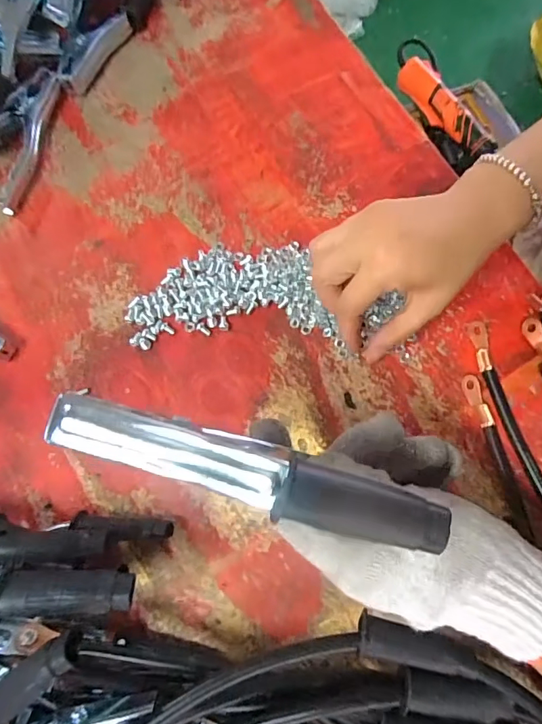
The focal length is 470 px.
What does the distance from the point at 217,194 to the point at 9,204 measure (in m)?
0.174

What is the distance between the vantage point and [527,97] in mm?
1364

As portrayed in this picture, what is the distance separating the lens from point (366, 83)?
1.401 feet

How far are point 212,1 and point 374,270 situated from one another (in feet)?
1.231

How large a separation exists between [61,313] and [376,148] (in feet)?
0.958

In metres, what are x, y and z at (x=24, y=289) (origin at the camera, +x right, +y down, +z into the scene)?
(-0.194, -0.058, 0.384)

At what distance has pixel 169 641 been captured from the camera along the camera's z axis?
0.301 metres

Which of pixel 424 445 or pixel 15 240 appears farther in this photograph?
pixel 15 240

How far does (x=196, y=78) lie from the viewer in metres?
0.441

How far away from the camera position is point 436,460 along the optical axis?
0.225m

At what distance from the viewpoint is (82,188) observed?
410 millimetres

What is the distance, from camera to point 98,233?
390mm

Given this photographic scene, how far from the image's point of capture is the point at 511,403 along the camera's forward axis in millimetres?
324

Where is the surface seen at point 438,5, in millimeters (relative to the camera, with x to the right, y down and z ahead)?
(566, -1193, 1532)

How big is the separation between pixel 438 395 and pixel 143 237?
0.263 metres

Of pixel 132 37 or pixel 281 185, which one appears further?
pixel 132 37

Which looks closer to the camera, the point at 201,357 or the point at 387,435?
the point at 387,435

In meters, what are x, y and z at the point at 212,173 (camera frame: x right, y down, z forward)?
(-0.049, -0.163, 0.406)

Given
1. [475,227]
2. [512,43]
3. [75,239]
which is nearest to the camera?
[475,227]

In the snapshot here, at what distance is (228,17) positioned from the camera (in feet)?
1.515

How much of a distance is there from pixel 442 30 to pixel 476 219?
1.647 m

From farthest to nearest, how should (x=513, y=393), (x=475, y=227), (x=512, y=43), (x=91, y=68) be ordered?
(x=512, y=43) > (x=91, y=68) > (x=513, y=393) > (x=475, y=227)

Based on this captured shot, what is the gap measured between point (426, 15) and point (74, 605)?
1.913m
